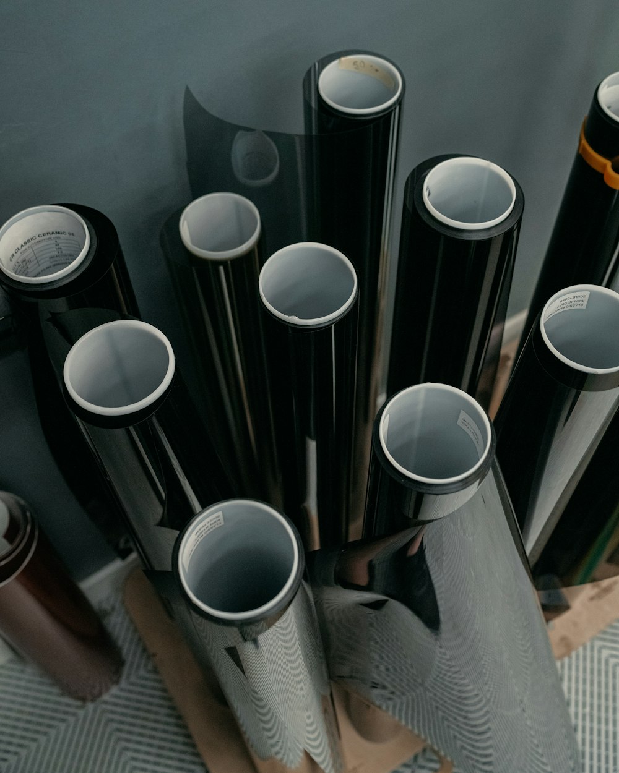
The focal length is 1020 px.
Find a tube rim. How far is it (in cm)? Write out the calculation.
Pixel: (264, 606)
Endpoints: (186, 525), (287, 600)
Apparent span = √((287 - 186)² + (600 - 525)²) = 126 px
Actual span ≈ 9.1 cm
Distance = focal length × actual span / apparent span = 1020 × 9.1 / 126 = 73.7 cm
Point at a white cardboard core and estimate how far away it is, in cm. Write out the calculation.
Pixel: (238, 559)
Endpoints: (207, 612), (268, 506)
Apparent span = √((268 - 207)² + (612 - 506)²) = 122 px
Actual span ≈ 9.6 cm
Distance = focal length × actual span / apparent span = 1020 × 9.6 / 122 = 80.3 cm
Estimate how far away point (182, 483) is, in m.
0.860
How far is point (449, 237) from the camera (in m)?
0.825
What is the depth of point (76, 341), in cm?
81.0
